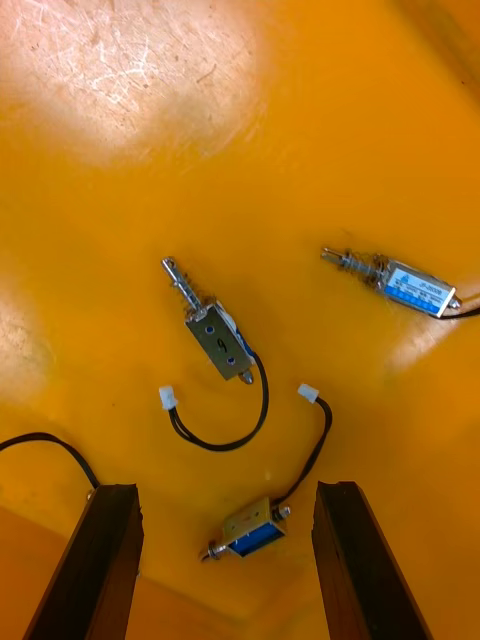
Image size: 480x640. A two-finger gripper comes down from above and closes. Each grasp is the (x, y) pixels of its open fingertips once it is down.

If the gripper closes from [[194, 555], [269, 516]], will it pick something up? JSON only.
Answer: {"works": false, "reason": "finger_hits_object"}

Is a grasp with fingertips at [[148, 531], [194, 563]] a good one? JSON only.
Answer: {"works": false, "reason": "slips"}

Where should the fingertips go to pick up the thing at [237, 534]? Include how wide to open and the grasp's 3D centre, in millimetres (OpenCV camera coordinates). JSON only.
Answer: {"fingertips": [[217, 503], [265, 550]], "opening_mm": 42, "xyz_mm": [6, 111, 200]}

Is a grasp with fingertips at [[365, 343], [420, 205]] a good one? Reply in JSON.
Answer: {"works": true}

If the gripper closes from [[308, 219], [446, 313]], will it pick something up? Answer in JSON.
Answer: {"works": true}

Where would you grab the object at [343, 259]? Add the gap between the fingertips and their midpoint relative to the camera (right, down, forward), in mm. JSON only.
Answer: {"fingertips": [[356, 311], [401, 228]], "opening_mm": 37, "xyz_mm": [59, -16, 157]}

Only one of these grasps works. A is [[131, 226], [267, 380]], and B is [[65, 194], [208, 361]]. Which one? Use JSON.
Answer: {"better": "A", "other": "finger_hits_object"}

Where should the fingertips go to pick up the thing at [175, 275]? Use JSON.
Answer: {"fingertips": [[167, 333], [245, 285]]}

